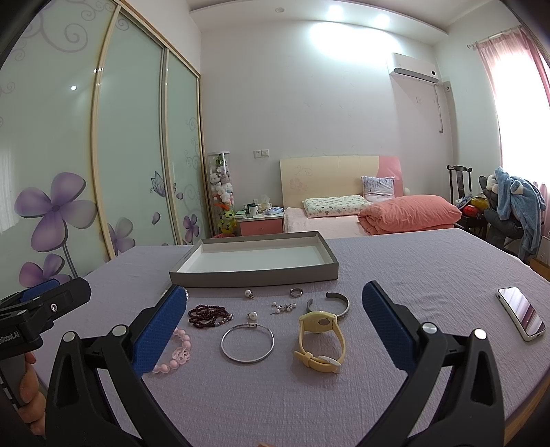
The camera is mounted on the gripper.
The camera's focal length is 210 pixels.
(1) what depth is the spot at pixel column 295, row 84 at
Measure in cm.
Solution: 209.4 cm
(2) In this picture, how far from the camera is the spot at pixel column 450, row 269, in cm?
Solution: 32.3 cm
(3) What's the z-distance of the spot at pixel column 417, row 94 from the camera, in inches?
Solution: 78.4 in
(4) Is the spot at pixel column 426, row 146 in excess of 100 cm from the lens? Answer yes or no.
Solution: yes
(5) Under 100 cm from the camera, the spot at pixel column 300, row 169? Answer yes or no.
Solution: no
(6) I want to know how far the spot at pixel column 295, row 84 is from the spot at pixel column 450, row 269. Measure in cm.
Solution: 247.6 cm
